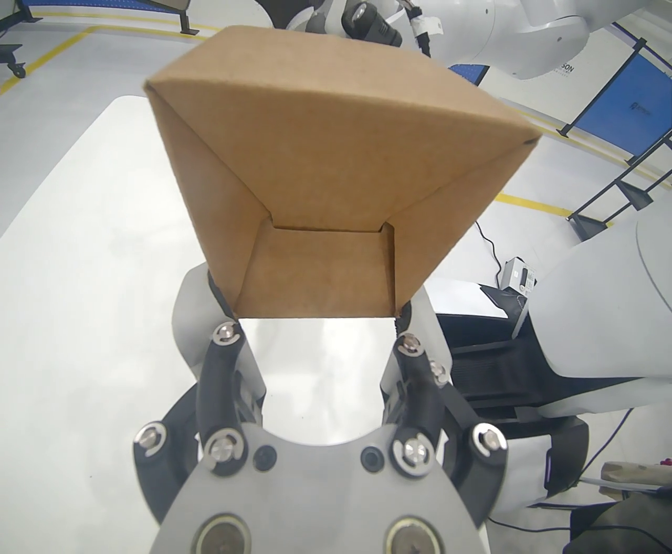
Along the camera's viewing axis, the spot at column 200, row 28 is 212.3 cm out.
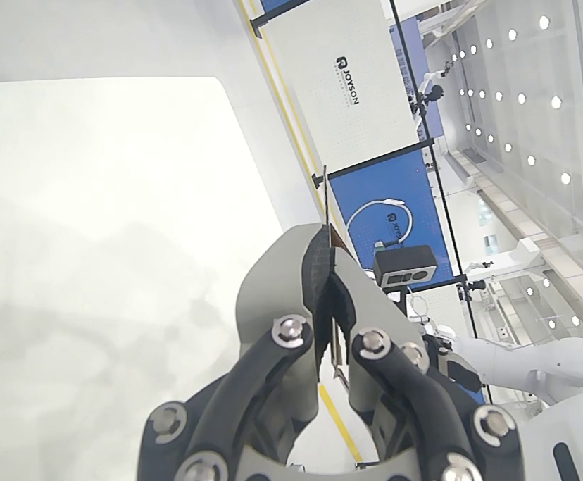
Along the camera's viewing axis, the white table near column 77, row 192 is 37.8 cm out.
